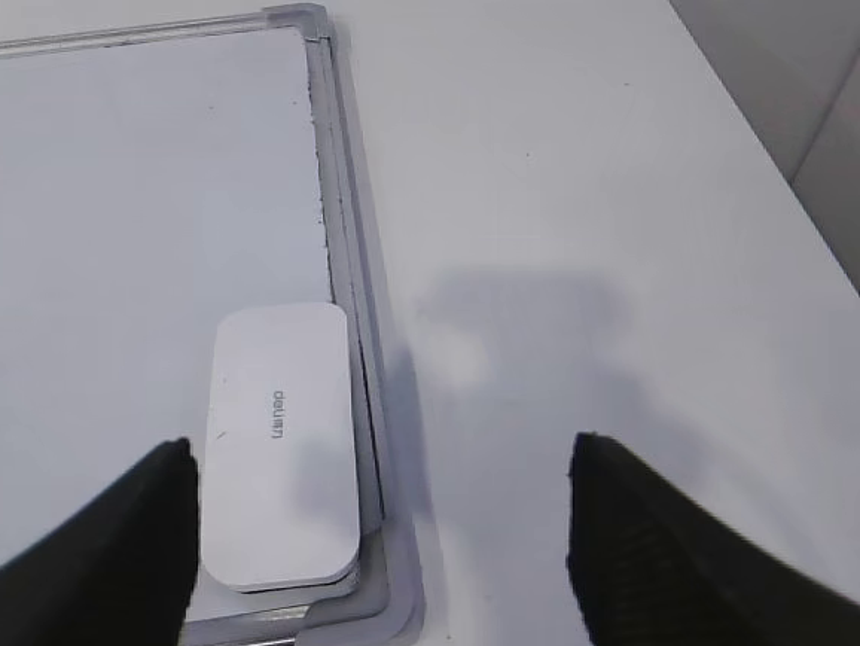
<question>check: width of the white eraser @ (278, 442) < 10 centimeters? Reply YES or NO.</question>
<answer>YES.</answer>
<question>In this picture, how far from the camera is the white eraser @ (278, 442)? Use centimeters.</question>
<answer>29.8</answer>
